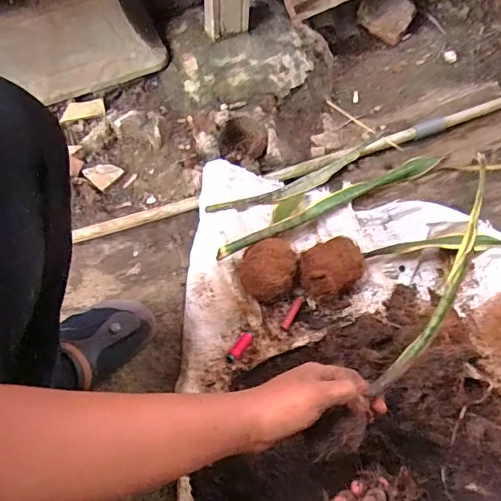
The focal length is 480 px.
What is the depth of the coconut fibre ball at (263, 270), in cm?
74.7
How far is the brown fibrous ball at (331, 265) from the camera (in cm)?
75.5
